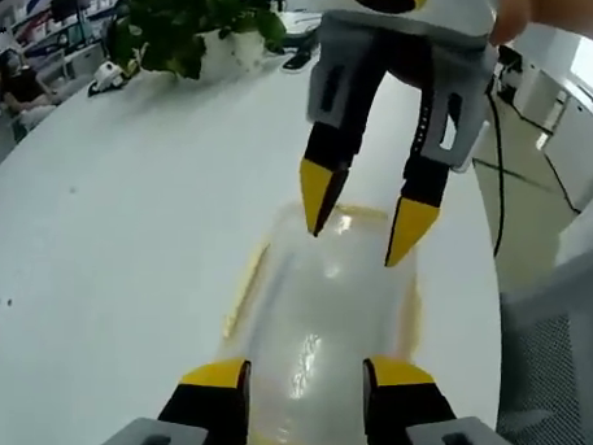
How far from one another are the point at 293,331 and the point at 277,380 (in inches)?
1.77

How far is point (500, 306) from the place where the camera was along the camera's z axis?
0.226 meters

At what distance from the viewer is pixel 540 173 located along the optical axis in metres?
1.654

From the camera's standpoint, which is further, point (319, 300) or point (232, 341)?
point (319, 300)

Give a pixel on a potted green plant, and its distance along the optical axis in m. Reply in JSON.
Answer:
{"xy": [190, 16], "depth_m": 0.368}

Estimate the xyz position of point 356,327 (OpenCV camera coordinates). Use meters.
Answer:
(0.050, 0.089, 0.219)

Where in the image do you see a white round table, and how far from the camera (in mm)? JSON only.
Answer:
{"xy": [104, 243], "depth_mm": 280}

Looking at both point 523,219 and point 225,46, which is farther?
point 523,219

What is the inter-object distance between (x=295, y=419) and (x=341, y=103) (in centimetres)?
21.8

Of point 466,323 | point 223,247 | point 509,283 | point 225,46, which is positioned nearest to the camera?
point 466,323

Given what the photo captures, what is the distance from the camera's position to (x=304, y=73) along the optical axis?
22.29 inches

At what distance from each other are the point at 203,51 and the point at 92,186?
0.334 m

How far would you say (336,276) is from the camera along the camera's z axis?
25.0 centimetres

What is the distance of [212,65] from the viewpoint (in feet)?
1.646

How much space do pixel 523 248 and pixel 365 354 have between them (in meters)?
1.635

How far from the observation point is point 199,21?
1.262 ft

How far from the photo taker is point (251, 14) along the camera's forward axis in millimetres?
420

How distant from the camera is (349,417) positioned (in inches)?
6.70

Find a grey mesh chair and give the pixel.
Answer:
[574, 360]

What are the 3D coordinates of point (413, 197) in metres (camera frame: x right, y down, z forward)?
(0.059, -0.013, 0.130)

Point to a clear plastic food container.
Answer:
(325,334)
